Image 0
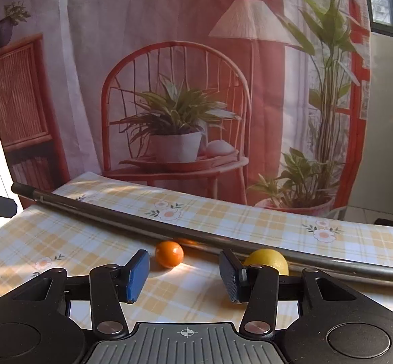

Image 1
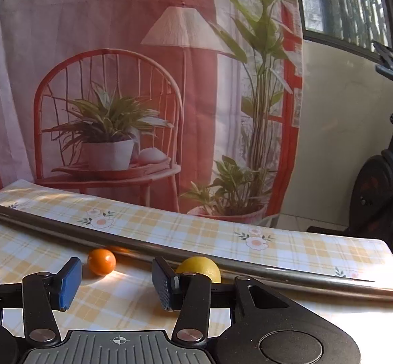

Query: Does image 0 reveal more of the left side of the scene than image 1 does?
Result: Yes.
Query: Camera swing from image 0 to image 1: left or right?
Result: Right.
